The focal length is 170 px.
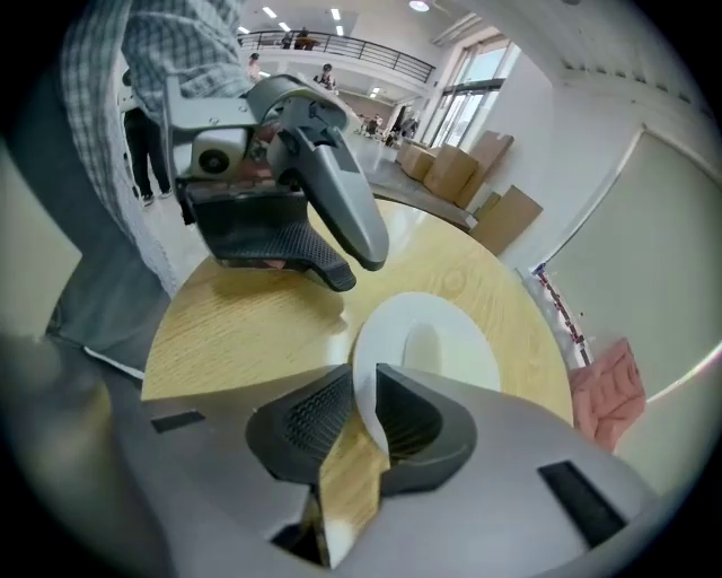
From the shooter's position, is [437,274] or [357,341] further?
[437,274]

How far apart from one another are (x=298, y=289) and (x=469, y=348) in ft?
0.569

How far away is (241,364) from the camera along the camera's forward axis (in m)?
0.092

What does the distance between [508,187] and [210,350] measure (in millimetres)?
2851

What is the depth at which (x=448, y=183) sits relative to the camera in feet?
6.816

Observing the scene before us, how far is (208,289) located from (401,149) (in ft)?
12.487

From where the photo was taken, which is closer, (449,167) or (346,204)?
(346,204)

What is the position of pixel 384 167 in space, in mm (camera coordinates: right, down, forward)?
(356, -1795, 2336)

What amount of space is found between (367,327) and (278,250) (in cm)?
8.7

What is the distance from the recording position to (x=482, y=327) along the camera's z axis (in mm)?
175

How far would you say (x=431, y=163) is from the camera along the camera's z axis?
7.158ft

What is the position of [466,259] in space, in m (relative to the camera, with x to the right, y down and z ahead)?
(0.176, -0.041, 0.258)

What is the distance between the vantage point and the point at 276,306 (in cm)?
12.3

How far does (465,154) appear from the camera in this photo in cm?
173.5

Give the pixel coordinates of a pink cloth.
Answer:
(608, 384)

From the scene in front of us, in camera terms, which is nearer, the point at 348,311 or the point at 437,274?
the point at 348,311

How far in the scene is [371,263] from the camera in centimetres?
9.1

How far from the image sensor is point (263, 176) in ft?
0.306
